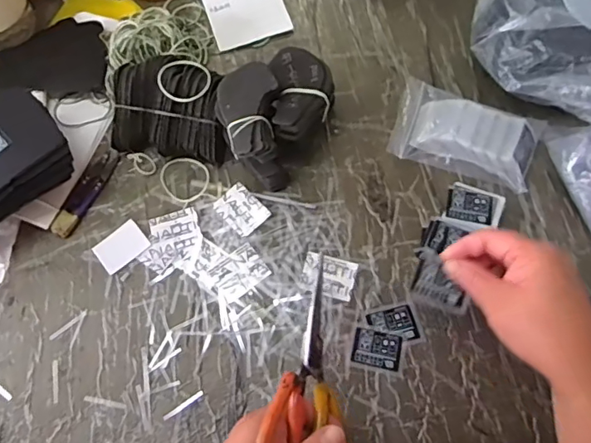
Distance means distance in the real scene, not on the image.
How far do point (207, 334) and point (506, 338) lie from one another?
0.796ft

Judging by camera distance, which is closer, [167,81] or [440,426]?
[440,426]

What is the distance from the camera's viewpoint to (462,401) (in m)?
0.427

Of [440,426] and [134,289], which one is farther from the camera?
[134,289]

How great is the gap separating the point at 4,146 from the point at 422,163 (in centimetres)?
40.6

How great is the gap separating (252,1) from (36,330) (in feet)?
1.426

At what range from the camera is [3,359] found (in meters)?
0.444

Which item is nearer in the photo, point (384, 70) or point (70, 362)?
point (70, 362)

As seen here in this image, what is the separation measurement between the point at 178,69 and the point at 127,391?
12.12 inches

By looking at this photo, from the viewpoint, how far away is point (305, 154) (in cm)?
52.3

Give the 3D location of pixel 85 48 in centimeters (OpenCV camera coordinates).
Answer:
(-23.3, -19.2, 55.0)

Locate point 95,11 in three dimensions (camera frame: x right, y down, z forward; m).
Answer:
(-0.239, -0.252, 0.595)

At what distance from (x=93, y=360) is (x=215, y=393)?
0.114 meters

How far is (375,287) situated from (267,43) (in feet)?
1.006

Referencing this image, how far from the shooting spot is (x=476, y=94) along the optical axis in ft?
1.793

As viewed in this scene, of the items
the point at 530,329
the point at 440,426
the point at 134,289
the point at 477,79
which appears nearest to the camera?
the point at 530,329

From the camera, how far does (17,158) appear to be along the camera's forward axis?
46.1 cm

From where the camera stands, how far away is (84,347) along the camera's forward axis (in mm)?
447

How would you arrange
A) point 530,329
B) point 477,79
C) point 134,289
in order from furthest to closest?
1. point 477,79
2. point 134,289
3. point 530,329

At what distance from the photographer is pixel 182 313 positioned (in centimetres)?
45.9

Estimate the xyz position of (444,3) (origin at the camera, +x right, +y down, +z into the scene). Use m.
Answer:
(0.171, -0.252, 0.598)

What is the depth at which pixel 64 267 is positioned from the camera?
0.479m

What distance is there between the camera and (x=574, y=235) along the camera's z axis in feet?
1.584
